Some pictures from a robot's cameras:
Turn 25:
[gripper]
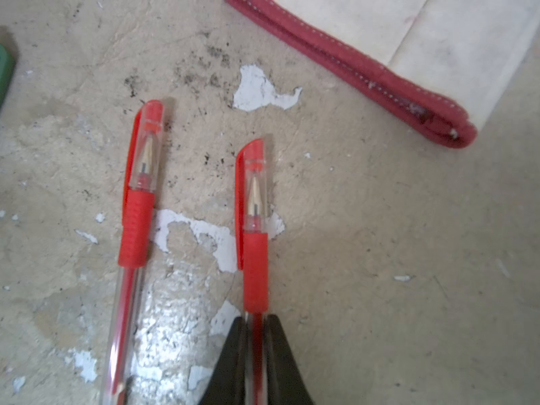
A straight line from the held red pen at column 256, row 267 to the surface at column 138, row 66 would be 101 mm long.
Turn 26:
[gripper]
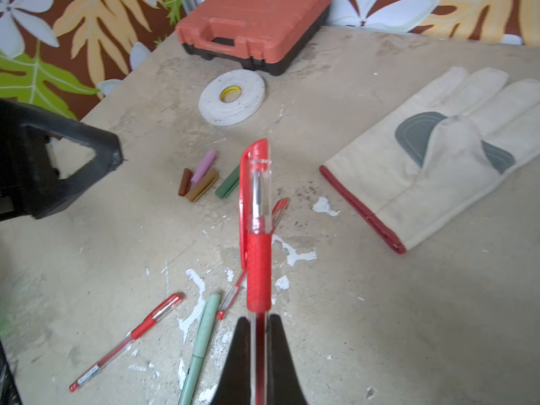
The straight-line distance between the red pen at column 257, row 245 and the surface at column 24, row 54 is 628 mm.
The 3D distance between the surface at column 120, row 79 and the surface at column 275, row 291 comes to 628 mm.
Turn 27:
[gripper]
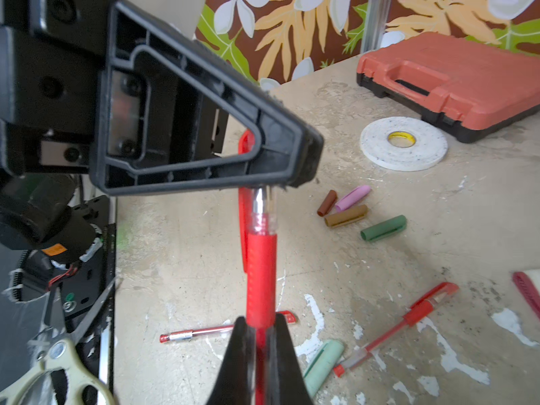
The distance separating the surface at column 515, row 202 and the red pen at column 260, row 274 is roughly 377 mm.
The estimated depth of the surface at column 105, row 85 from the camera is 77 mm.
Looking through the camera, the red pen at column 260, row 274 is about 85 mm away.
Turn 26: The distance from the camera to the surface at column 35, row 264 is 326 mm.
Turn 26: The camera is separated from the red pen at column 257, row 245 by 90 mm.
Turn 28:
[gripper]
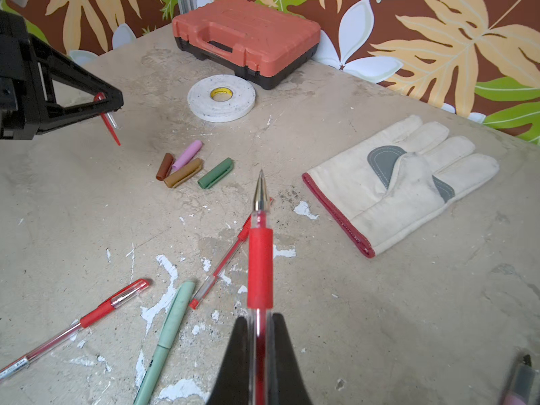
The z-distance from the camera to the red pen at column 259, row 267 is 88 mm.
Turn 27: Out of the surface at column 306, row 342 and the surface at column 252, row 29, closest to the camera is the surface at column 306, row 342.
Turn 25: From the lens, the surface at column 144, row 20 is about 103 mm away.
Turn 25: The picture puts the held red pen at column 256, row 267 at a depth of 91 mm.
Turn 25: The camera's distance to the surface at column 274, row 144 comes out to 103 mm.
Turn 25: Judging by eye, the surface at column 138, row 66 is 101 mm from the camera.
